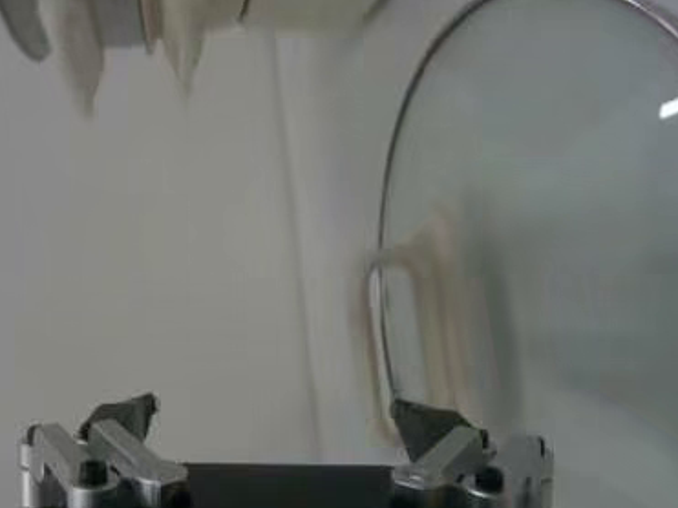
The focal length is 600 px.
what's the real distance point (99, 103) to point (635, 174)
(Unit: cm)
About 54.5 centimeters, straight-line.
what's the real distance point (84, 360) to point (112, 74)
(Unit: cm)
About 30.6 centimeters, straight-line.
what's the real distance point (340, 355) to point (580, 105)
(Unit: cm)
About 36.2 centimeters, straight-line.
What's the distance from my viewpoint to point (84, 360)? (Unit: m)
Roughly 0.599 meters.
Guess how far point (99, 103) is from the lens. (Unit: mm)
Maybe 613 millimeters.
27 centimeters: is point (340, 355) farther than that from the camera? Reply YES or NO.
YES
